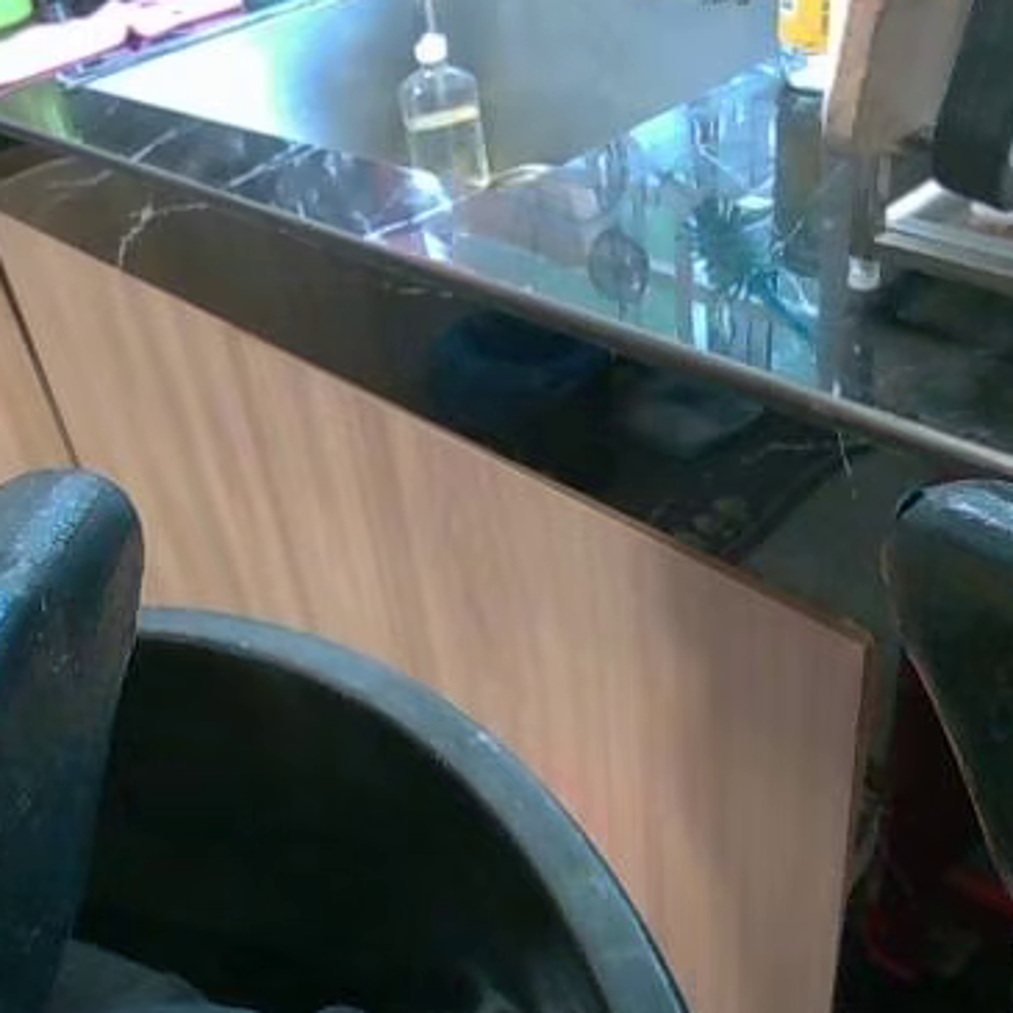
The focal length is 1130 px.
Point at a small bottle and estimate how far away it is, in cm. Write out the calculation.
Position in the image: (442, 98)
Edges: (404, 115), (479, 105)
Span in pixels = √((479 − 404)² + (115 − 105)²) = 76 px
Actual span ≈ 8.3 cm
Distance = focal length × actual span ÷ span in pixels = 1130 × 8.3 ÷ 76 = 123.4 cm
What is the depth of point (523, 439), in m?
0.568
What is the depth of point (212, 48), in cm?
105.9
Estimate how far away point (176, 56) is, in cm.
104.1
